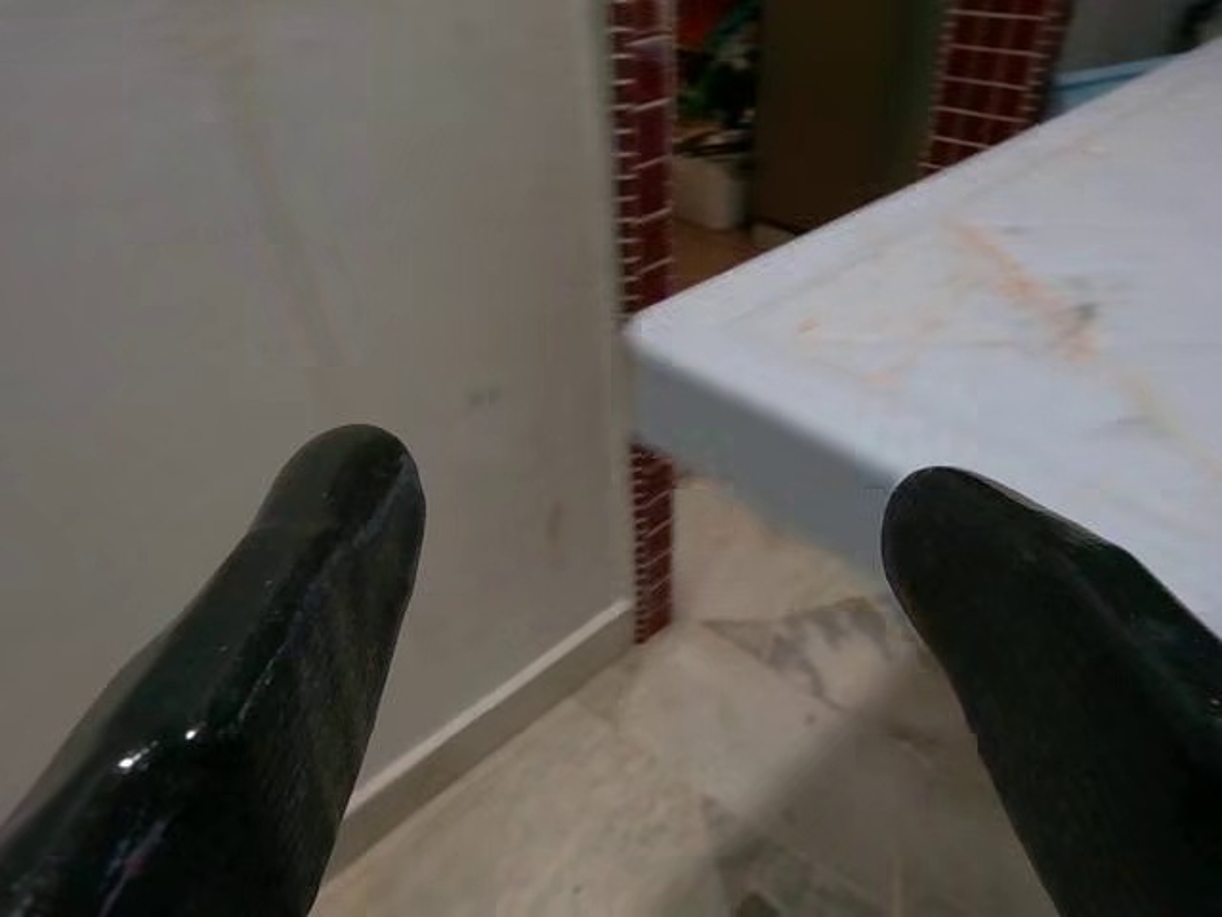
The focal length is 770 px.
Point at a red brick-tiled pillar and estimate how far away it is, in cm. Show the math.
Position in the image: (999, 52)
Opposite edges: (937, 77), (1043, 94)
Apparent size = √((1043 − 937)² + (94 − 77)²) = 107 px
Real size ≈ 16.5 cm
Depth = focal length × real size / apparent size = 770 × 16.5 / 107 = 118.7 cm
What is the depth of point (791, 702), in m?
0.94
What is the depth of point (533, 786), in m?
0.88
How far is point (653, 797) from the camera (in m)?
0.86
